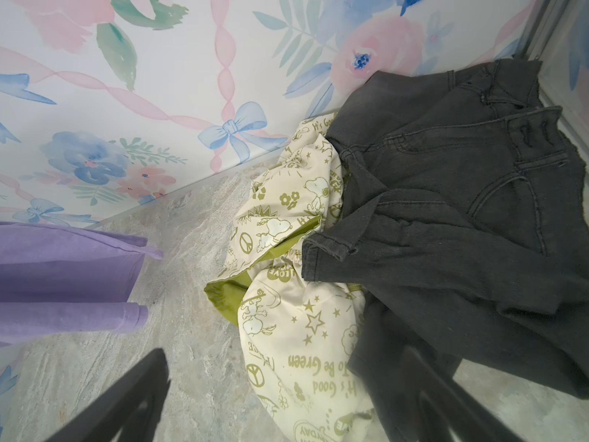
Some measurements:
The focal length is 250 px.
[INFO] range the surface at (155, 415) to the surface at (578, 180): 428 millimeters
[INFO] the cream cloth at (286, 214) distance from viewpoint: 333 millimeters
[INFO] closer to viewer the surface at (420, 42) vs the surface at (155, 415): The surface at (155, 415)
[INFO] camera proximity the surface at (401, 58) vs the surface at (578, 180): The surface at (578, 180)
